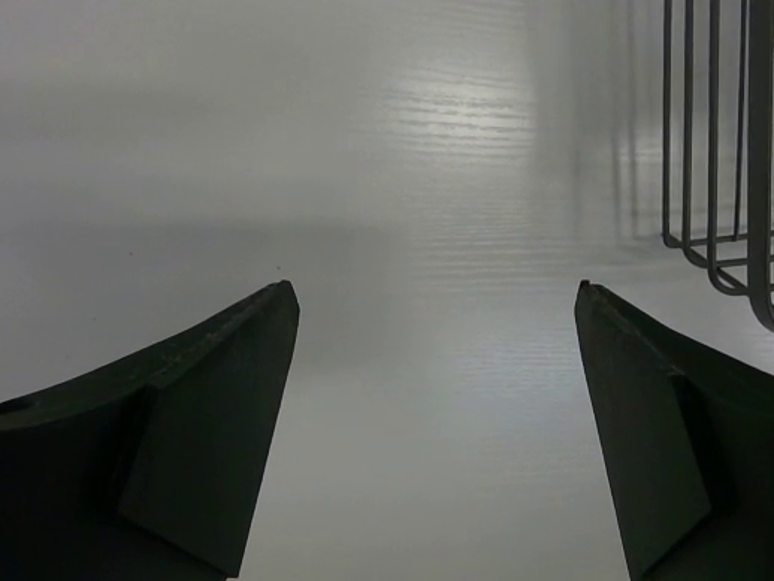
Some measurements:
Prompt: What is the separation between the fingertips and the rack seen at (753, 88)? Say it as you would aloud.
Response: Thirteen centimetres.

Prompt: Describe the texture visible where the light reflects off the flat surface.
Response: It shows fine, wavy lines that look like wood grain.

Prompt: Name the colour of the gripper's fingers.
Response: The gripper's fingers are black or very dark.

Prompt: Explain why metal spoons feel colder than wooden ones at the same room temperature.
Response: Metal conducts heat away from your hand faster than wood does.

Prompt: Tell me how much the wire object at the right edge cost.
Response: Can't tell its cost from a photo.

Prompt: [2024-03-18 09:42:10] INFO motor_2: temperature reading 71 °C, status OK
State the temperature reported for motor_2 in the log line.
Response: 71 °C

